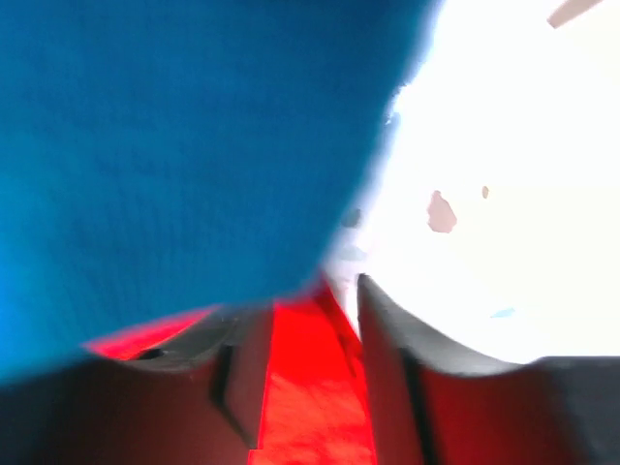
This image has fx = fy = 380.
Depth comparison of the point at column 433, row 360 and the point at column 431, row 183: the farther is the point at column 431, row 183.
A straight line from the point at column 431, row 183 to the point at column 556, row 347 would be 11.7 cm long.
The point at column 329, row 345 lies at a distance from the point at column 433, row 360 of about 10.4 cm.
